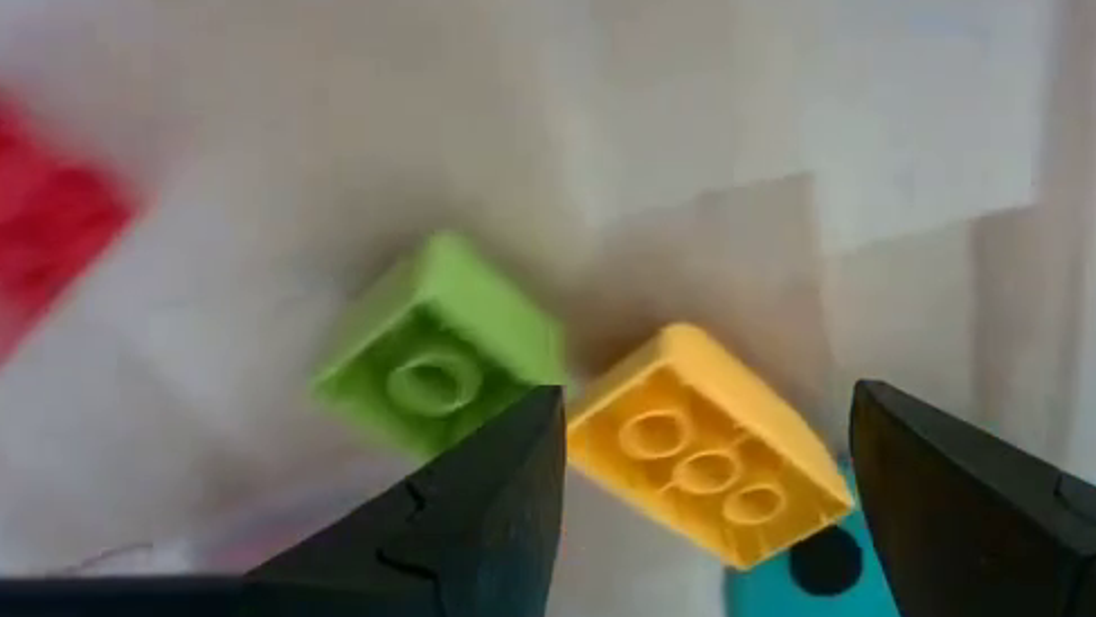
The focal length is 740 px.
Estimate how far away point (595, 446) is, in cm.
14.2
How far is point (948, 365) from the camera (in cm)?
16.9
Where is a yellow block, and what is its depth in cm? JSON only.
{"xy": [689, 437], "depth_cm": 13.9}
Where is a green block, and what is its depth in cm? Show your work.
Pixel: (444, 341)
Edges: (376, 434), (510, 285)
Apparent size = sqrt((510 - 376)^2 + (434 - 285)^2) = 200 px
True size ≈ 3.7 cm
Distance = focal length * true size / apparent size = 740 * 3.7 / 200 = 13.7 cm
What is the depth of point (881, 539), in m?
0.095
